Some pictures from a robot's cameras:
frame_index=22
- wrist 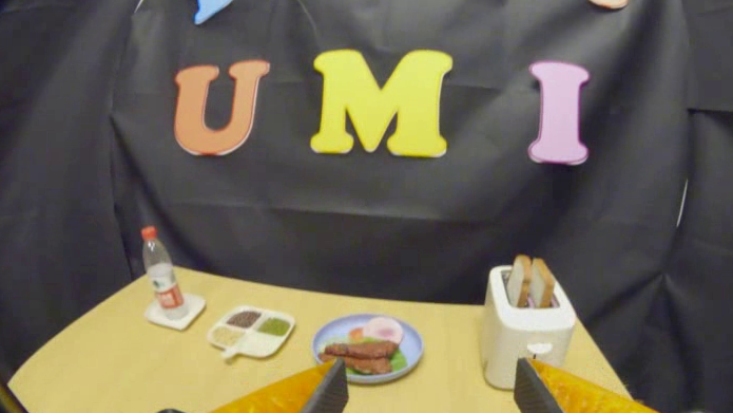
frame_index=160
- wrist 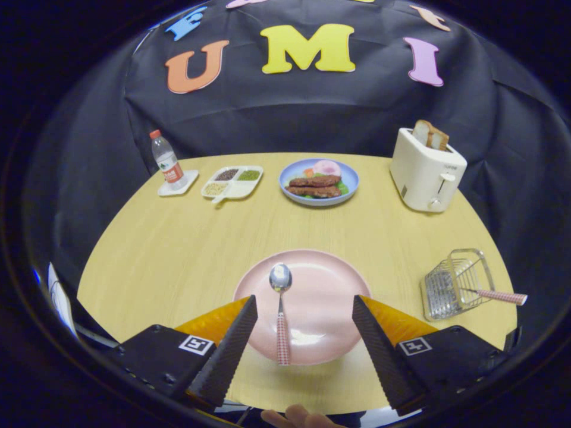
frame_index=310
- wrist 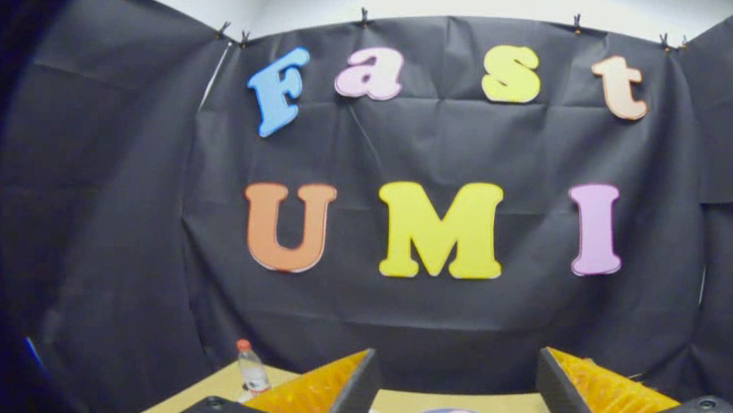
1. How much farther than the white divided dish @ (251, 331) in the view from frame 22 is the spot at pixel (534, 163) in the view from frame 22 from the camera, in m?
0.150 m
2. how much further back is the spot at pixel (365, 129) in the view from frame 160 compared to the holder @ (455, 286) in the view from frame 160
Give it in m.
0.471 m
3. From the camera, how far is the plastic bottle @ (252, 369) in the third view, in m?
0.580 m
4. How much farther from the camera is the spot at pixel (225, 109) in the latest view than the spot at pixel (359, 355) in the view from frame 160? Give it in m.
0.904 m
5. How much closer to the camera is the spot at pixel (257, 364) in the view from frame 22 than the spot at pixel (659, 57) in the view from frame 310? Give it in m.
0.123 m
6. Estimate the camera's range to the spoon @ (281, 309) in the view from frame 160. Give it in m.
0.242 m
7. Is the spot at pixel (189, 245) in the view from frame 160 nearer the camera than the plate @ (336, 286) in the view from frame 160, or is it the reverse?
the plate @ (336, 286) in the view from frame 160
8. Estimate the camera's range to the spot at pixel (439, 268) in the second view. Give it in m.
0.204 m
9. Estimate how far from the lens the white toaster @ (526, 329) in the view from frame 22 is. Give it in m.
0.398 m
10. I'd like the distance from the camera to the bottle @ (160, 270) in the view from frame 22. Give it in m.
0.583 m
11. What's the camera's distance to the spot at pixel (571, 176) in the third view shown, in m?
0.755 m
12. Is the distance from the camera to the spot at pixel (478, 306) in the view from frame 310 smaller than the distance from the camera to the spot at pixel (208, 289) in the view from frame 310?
yes
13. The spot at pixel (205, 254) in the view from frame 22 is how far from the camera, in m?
0.926 m
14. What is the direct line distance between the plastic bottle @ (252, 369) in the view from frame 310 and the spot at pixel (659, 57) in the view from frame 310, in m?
1.642 m
